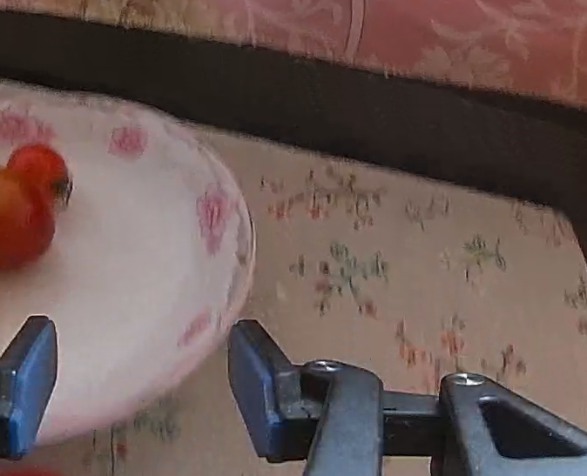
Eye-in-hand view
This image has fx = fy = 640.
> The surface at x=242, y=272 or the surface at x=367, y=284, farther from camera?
the surface at x=367, y=284
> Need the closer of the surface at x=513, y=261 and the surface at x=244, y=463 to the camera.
the surface at x=244, y=463
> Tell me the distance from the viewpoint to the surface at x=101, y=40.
about 0.324 metres
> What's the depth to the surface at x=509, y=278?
about 0.291 metres
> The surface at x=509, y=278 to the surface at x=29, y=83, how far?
about 0.283 metres
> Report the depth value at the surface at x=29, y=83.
about 0.351 metres
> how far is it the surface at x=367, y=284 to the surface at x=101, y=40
about 0.187 metres
